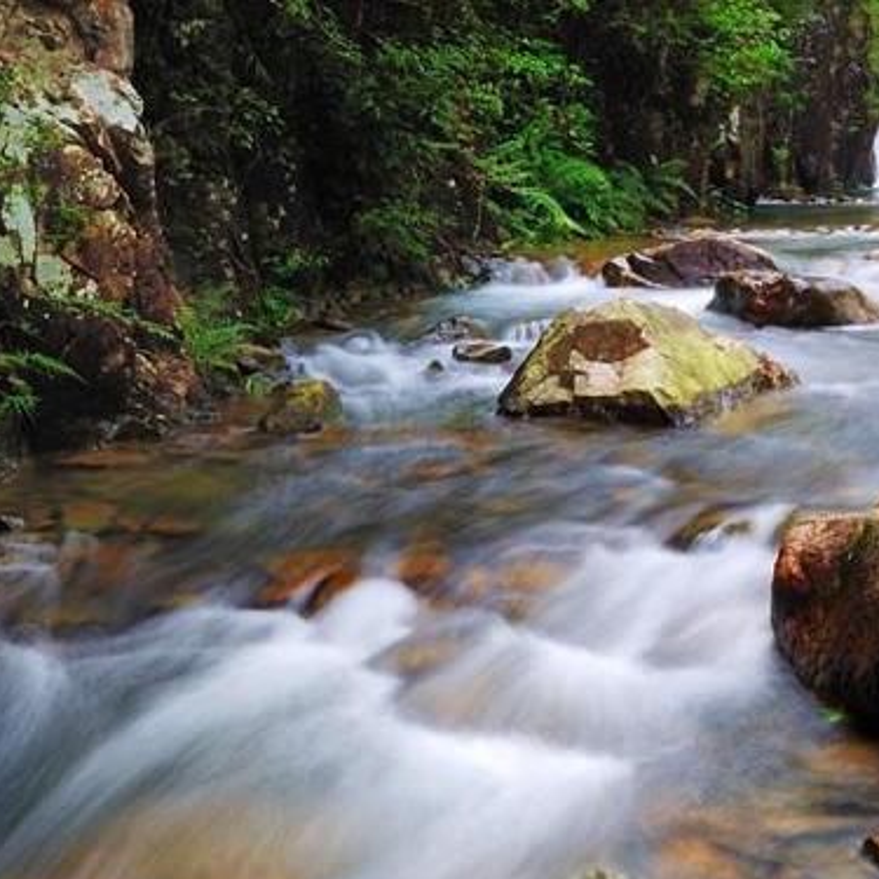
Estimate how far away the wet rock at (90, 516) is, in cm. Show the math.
Endpoints: (62, 509), (116, 515)
Physical size ≈ 26.6 cm
Apparent size = √((116 - 62)² + (515 - 509)²) = 54 px
Focal length ≈ 1110 px
Distance = focal length · physical size / apparent size = 1110 · 26.6 / 54 = 546.8 cm
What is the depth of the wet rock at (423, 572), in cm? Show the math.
Endpoints: (395, 569), (451, 569)
Physical size ≈ 24.3 cm
Apparent size = 451 - 395 = 56 px
Distance = focal length · physical size / apparent size = 1110 · 24.3 / 56 = 481.7 cm
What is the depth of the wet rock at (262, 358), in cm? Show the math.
Endpoints: (235, 358), (286, 359)
Physical size ≈ 37.3 cm
Apparent size = √((286 - 235)² + (359 - 358)²) = 51 px
Distance = focal length · physical size / apparent size = 1110 · 37.3 / 51 = 811.8 cm
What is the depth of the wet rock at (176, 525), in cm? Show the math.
Endpoints: (146, 526), (205, 526)
Physical size ≈ 28.8 cm
Apparent size = 205 - 146 = 59 px
Distance = focal length · physical size / apparent size = 1110 · 28.8 / 59 = 541.8 cm
